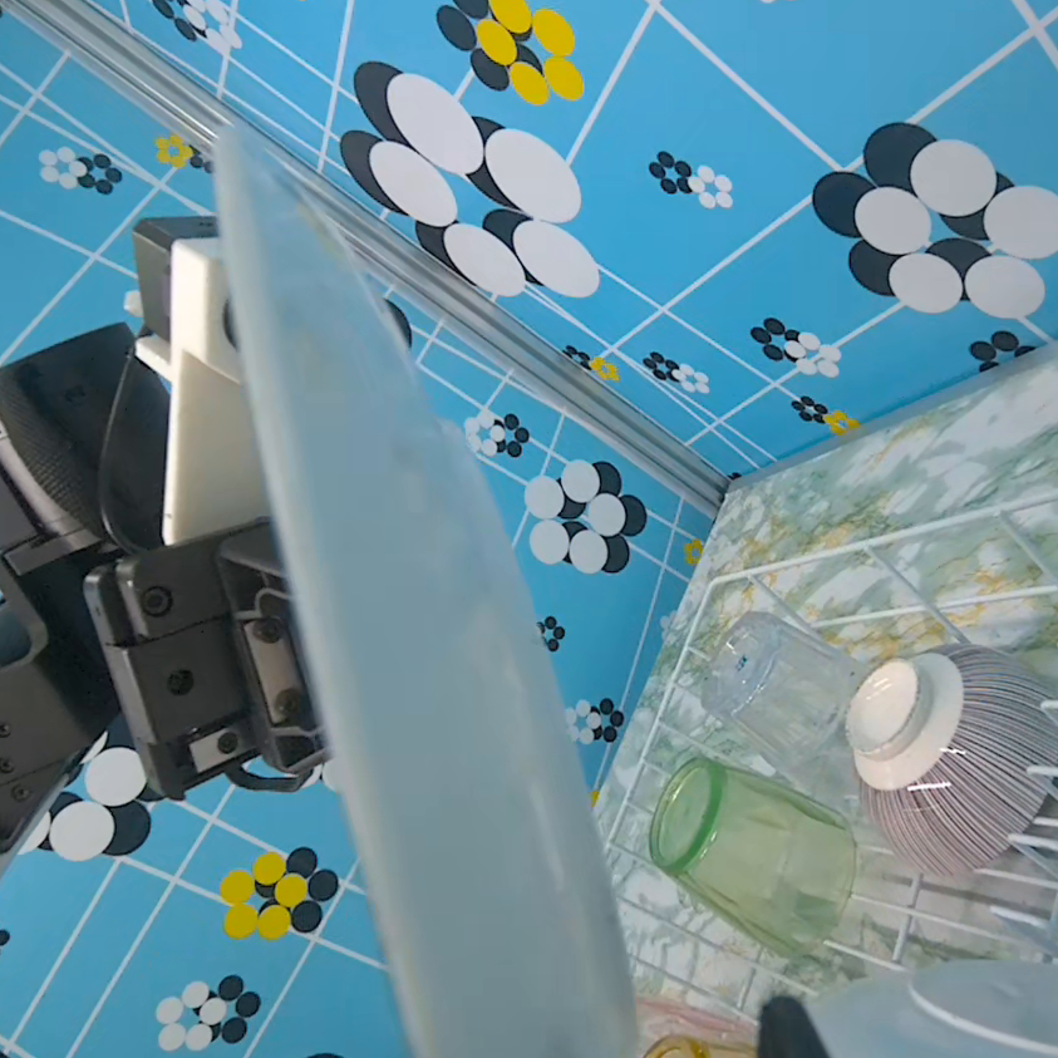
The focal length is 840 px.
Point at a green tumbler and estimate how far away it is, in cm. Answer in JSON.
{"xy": [749, 842], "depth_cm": 44.3}
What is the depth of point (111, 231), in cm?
79.6
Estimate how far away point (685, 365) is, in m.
0.863
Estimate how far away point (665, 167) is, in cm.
65.1
